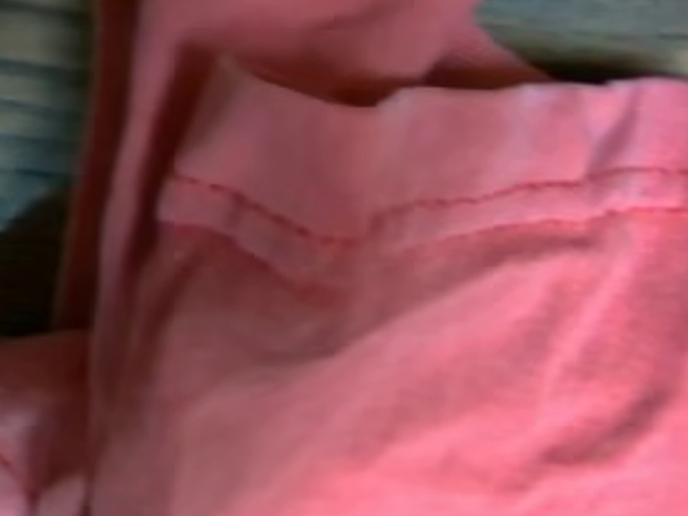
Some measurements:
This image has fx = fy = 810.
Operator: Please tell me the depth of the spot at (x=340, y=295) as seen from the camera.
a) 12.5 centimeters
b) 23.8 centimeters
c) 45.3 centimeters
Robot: a) 12.5 centimeters
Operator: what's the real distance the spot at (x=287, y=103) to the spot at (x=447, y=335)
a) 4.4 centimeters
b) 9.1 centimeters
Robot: a) 4.4 centimeters
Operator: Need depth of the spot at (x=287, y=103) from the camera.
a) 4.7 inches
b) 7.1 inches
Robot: a) 4.7 inches
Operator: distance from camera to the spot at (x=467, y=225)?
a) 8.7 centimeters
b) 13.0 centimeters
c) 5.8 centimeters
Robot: b) 13.0 centimeters
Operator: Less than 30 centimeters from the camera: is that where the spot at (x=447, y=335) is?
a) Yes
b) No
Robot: a) Yes
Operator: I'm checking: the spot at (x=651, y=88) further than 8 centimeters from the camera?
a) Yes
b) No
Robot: a) Yes
